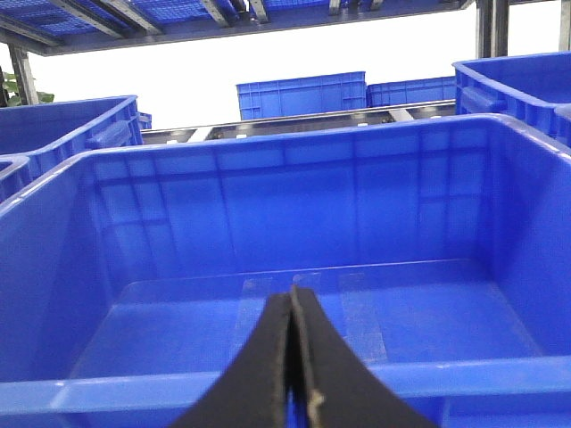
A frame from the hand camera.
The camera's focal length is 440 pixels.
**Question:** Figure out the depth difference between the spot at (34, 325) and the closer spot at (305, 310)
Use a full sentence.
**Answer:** Measured from the camera, the spot at (34, 325) sits behind the spot at (305, 310) by 24.8 cm.

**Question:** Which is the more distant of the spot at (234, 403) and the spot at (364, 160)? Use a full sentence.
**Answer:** Ranking the spot at (234, 403) and the spot at (364, 160) by depth, the farther comes out as the spot at (364, 160).

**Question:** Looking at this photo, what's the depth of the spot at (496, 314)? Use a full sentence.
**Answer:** The range from the camera to the spot at (496, 314) is 40.5 cm.

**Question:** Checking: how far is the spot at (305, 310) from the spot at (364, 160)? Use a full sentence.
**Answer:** Measured point to point, the spot at (305, 310) and the spot at (364, 160) are 35.5 cm apart.

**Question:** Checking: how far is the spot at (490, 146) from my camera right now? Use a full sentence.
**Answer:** The spot at (490, 146) is at a depth of 42.3 cm.

